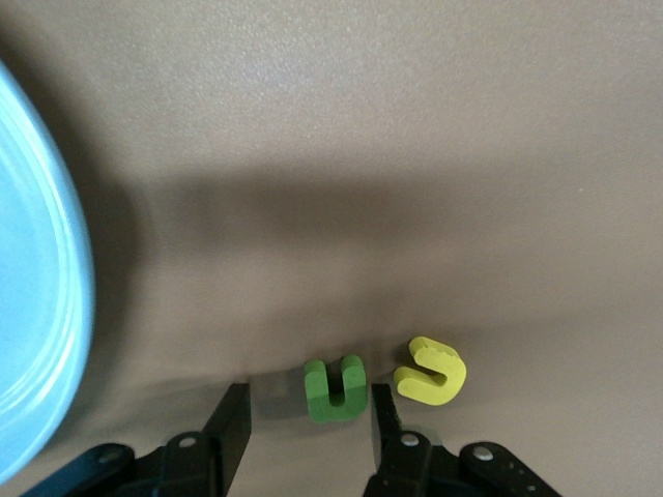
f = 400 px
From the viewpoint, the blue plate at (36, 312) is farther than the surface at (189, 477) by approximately 4.1cm.
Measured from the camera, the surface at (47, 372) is 13.1cm away.
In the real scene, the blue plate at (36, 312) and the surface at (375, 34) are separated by 14.2cm, point to point.
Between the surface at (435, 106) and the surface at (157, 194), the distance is 9.5cm.
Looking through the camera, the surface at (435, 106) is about 13.0cm away.
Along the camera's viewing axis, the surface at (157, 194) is 13.2cm out.
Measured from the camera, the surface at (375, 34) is 12.3cm away.
